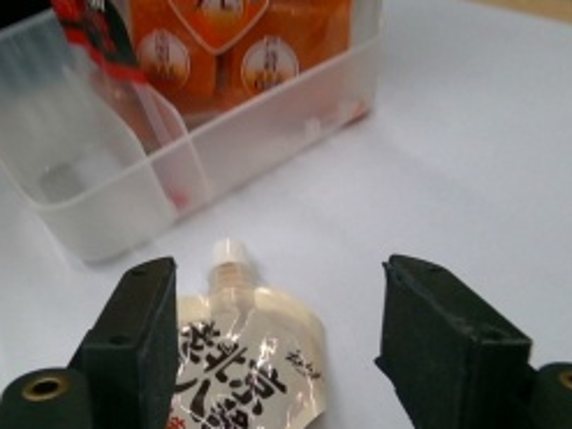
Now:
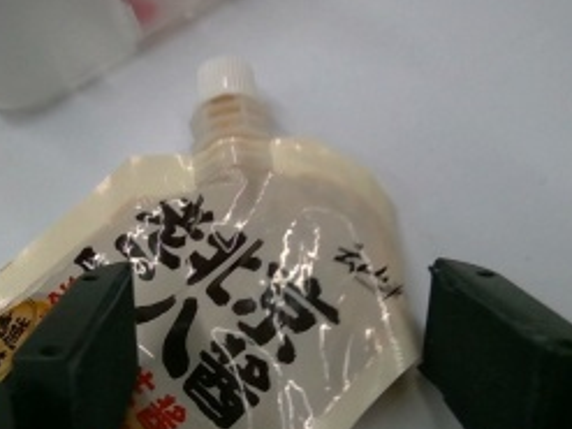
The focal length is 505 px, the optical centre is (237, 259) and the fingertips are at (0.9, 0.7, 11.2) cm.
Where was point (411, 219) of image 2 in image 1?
[333, 336]
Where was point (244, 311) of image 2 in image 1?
[235, 386]
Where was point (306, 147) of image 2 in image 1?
[275, 293]
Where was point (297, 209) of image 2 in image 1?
[267, 330]
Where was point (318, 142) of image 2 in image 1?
[282, 291]
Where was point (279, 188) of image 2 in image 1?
[258, 318]
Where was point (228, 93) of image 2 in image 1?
[230, 261]
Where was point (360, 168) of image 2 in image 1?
[305, 306]
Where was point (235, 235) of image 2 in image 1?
[232, 344]
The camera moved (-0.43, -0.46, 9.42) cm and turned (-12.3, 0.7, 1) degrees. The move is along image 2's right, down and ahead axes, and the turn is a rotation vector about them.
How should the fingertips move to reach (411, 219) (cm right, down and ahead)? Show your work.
In image 1: (333, 336)
Lens distortion: small
Without the rotation = (333, 336) rotated by (12.3, -0.7, -1) degrees = (326, 225)
Disparity in x = 326 - 411 = -85 px
Pixels from centre = 326 - 237 = 89 px
Depth = (focal length · move right - pixels from centre · move ahead) / disparity = (505 · (-0.43) - 89 · 9.42) / (-85) = (-217.15 - 838.38) / (-85) = -1055.53 / (-85) = 12.4 cm
Right of the camera = (x - centre x) · depth / focal length = (411 - 237) · 12.4 / 505 = 4.3 cm
Down from the camera = (y - centre y) · depth / focal length = (219 - 259) · 12.4 / 505 = -1.0 cm
From the fingertips = (right, down, depth) - fingertips = (4.3, -1.0, 12.4) - (0.9, 0.7, 11.2) = (3.4, -1.7, 1.2) cm
Between the fingers? no
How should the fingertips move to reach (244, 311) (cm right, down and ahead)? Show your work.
In image 1: (235, 386)
Lens distortion: small
Without the rotation = (235, 386) rotated by (12.3, -0.7, -1) degrees = (230, 275)
Disparity in y = 275 - 311 = -36 px
Pixels from centre = 275 - 259 = 16 px
Depth = (focal length · move down - pixels from centre · move ahead) / disparity = (505 · (-0.46) - 16 · 9.42) / (-36) = (-232.3 - 150.72) / (-36) = -383.02 / (-36) = 10.6 cm
Right of the camera = (x - centre x) · depth / focal length = (244 - 237) · 10.6 / 505 = 0.1 cm
Down from the camera = (y - centre y) · depth / focal length = (311 - 259) · 10.6 / 505 = 1.1 cm
From the fingertips = (right, down, depth) - fingertips = (0.1, 1.1, 10.6) - (0.9, 0.7, 11.2) = (-0.8, 0.4, -0.6) cm
Between the fingers? yes
